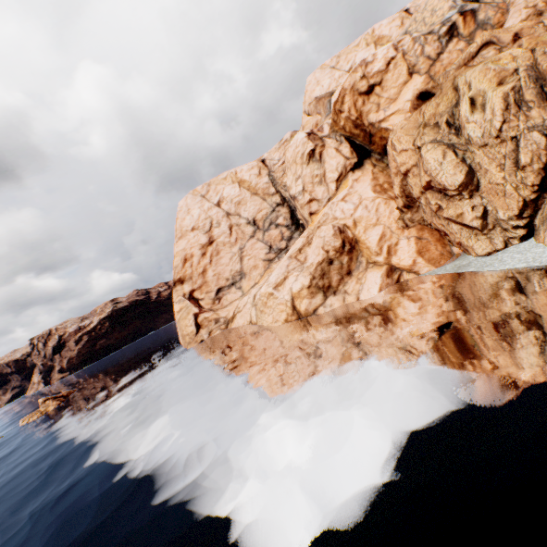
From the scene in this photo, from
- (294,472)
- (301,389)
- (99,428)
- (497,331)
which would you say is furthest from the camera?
(99,428)

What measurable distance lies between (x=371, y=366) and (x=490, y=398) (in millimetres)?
6659

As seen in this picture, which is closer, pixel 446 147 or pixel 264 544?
pixel 264 544

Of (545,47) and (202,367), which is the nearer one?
(545,47)

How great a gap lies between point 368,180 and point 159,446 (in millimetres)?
36444

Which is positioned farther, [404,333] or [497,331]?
[404,333]

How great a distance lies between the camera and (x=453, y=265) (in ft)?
86.6

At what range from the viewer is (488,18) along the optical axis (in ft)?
109

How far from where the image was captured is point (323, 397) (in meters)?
16.7

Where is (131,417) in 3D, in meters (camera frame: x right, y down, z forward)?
(-13.53, 13.82, 28.50)

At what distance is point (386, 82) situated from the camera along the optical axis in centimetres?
3788

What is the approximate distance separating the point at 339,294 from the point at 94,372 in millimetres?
66481

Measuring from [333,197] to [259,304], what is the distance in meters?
18.5

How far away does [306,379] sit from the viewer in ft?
63.9

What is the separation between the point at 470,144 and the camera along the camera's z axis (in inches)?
881

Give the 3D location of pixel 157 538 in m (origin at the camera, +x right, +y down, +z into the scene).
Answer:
(-4.89, 11.21, 12.53)

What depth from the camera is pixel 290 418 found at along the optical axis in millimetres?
16221

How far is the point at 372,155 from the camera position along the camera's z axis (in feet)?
137

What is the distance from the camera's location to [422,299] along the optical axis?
23.2 meters

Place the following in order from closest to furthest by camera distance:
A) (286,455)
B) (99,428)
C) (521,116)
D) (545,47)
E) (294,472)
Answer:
1. (294,472)
2. (286,455)
3. (521,116)
4. (545,47)
5. (99,428)

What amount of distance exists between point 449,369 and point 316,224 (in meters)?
28.7

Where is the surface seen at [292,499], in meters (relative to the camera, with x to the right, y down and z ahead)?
(0.71, 8.64, 11.21)

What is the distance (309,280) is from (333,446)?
72.7ft
